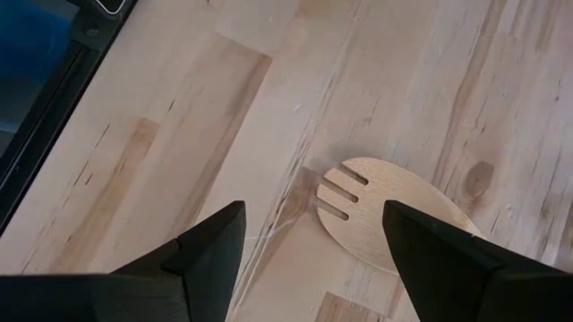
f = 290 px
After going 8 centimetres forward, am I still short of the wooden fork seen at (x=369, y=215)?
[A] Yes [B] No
B
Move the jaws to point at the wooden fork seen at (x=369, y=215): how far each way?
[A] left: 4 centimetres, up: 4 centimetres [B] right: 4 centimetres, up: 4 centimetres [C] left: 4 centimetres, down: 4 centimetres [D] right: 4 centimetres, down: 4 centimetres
D
